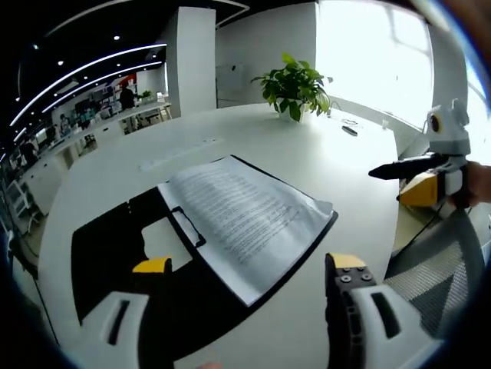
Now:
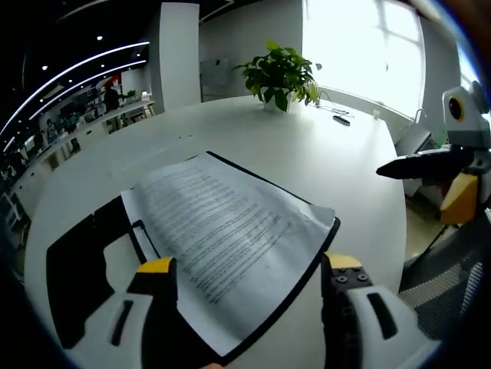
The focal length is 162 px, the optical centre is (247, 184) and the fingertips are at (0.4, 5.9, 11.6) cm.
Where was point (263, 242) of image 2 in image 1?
[279, 223]
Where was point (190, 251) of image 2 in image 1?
[225, 228]
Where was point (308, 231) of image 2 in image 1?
[312, 218]
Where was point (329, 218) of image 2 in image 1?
[328, 209]
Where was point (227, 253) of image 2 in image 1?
[253, 229]
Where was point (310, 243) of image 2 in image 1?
[313, 227]
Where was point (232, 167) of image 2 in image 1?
[252, 169]
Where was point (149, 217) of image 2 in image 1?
[188, 204]
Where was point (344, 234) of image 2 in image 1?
[342, 224]
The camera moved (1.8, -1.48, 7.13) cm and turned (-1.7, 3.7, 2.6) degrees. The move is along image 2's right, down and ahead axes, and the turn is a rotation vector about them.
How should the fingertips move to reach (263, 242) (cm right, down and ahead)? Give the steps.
In image 1: (279, 223)
Lens distortion: small
Corrected for the turn = (279, 223) rotated by (1.7, -3.7, -2.6) degrees = (270, 216)
Parallax in y = 216 − 242 = -26 px
Pixels from centre = 216 − 184 = 32 px
Depth = (focal length × move down − pixels from centre × move ahead) ÷ parallax = (162 × (-1.48) − 32 × 7.13) ÷ (-26) = (-239.76 − 228.16) ÷ (-26) = -467.92 ÷ (-26) = 18.0 cm
Right of the camera ≈ 1.8 cm
Down from the camera ≈ 6.8 cm
From the fingertips = (right, down, depth) − fingertips = (1.8, 6.8, 18.0) − (0.4, 5.9, 11.6) = (1.4, 0.9, 6.4) cm
Between the fingers? no
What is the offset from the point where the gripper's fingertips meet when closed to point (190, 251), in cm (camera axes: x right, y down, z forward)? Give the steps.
In image 1: (225, 228)
Lens distortion: too large to triangulate
Depth ≈ 16.3 cm
Right of the camera ≈ -6.4 cm
Down from the camera ≈ 7.6 cm
From the fingertips = (right, down, depth) − fingertips = (-6.4, 7.6, 16.3) − (0.4, 5.9, 11.6) = (-6.8, 1.7, 4.7) cm
Between the fingers? no
